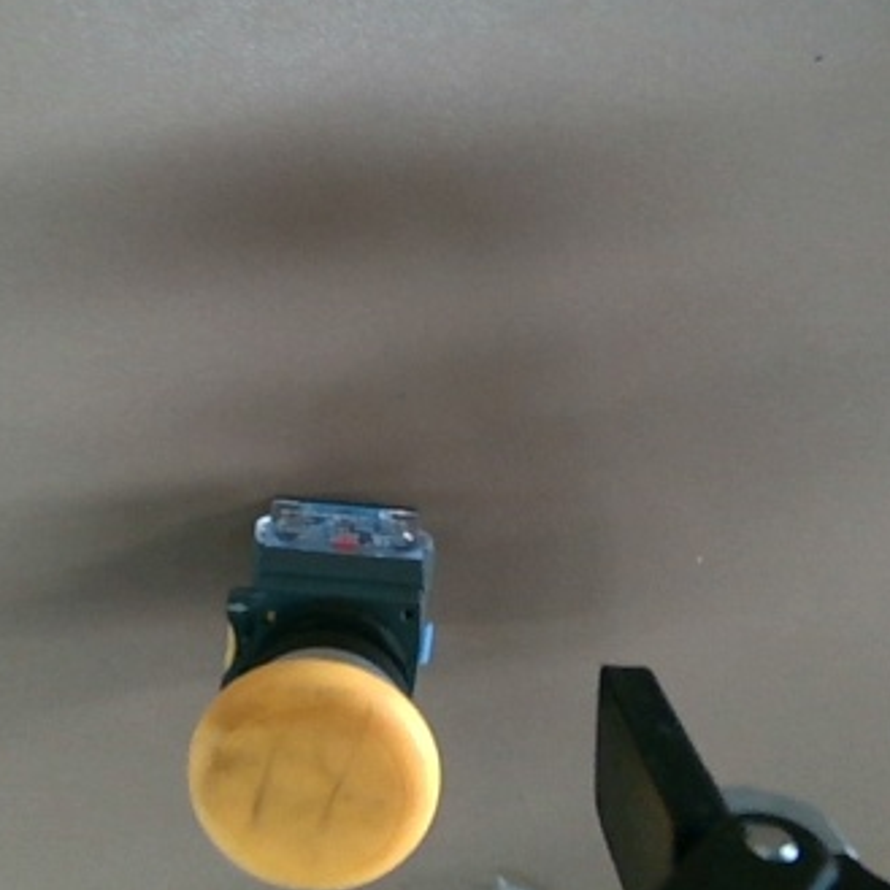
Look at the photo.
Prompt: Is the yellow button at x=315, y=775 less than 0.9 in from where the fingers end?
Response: yes

